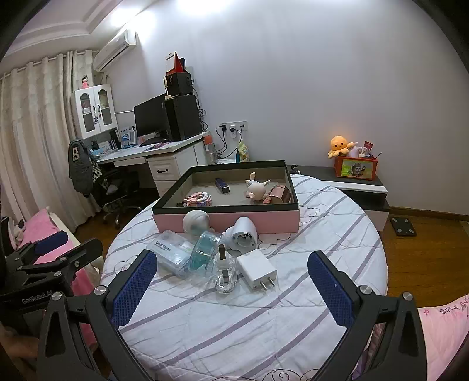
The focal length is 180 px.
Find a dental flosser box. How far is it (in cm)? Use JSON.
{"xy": [171, 252], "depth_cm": 26.1}
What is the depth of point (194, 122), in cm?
144.1
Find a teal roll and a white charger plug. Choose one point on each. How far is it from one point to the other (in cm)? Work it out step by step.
Teal roll: pixel (205, 251), depth ≈ 25.2 cm
White charger plug: pixel (256, 270), depth ≈ 22.8 cm
Offset across the image ≈ 7.4 cm
Depth offset = 25.2 - 22.8 = 2.4 cm
Total distance = √(offset across the image² + depth offset²) = √(7.4² + 2.4²) = 7.8 cm
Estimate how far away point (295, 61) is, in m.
1.01
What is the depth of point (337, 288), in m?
0.07
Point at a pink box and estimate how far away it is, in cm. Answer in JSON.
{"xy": [275, 222], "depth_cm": 30.2}
